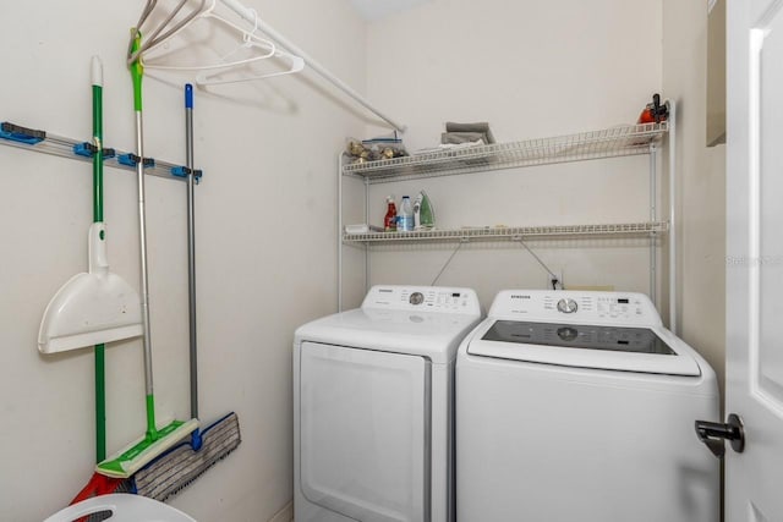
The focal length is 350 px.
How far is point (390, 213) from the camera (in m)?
2.199
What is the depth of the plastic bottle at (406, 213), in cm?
210.0
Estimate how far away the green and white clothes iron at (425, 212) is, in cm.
211.1
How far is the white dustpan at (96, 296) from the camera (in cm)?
90.7
